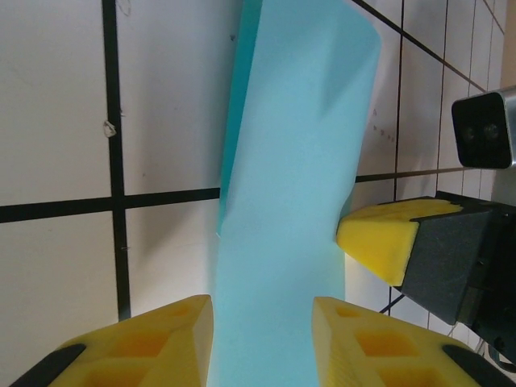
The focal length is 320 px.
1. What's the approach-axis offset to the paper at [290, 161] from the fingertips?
6.6 centimetres
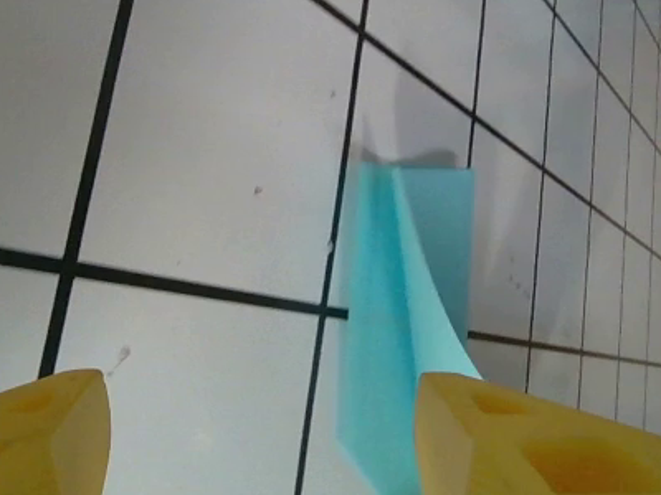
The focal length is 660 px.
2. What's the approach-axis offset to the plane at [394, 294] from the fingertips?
13.3 centimetres
